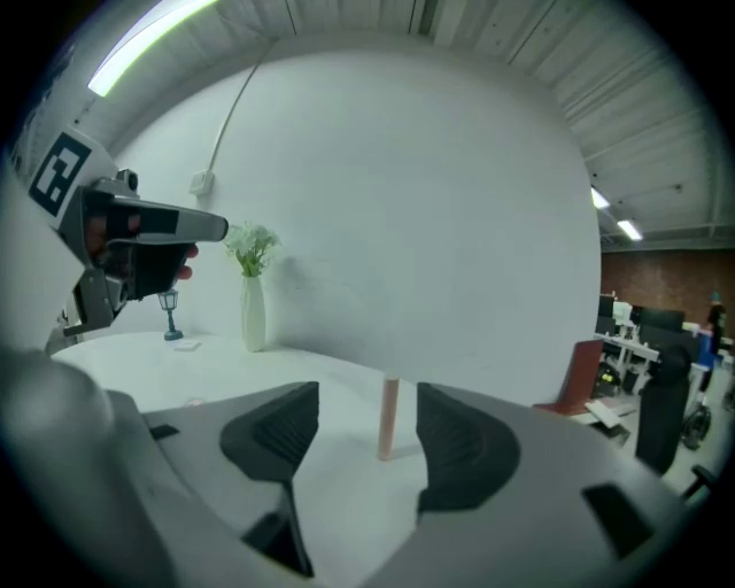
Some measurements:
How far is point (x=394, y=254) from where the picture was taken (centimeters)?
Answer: 49.0 cm.
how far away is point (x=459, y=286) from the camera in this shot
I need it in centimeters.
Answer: 50.1 cm.
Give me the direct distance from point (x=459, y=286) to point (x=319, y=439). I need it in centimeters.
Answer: 51.7 cm.
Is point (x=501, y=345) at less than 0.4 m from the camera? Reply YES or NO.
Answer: NO.
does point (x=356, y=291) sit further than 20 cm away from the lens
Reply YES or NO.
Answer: YES.
